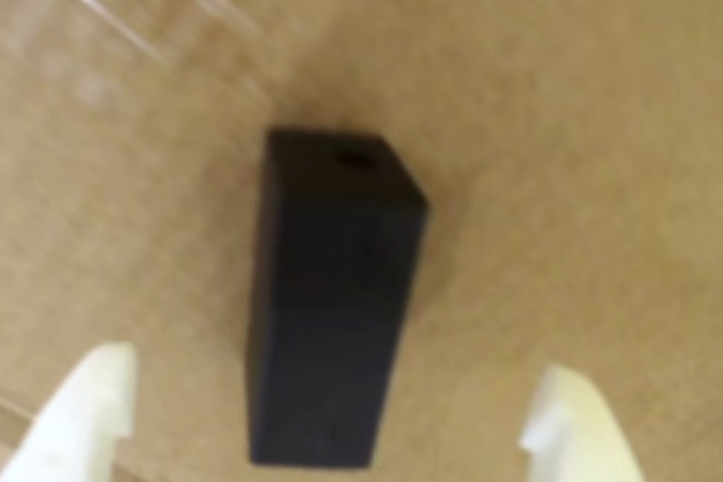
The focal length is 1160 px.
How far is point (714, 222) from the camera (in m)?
0.14
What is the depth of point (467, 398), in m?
0.15
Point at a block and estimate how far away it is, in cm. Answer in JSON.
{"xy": [343, 210], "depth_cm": 11.8}
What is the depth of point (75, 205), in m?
0.14
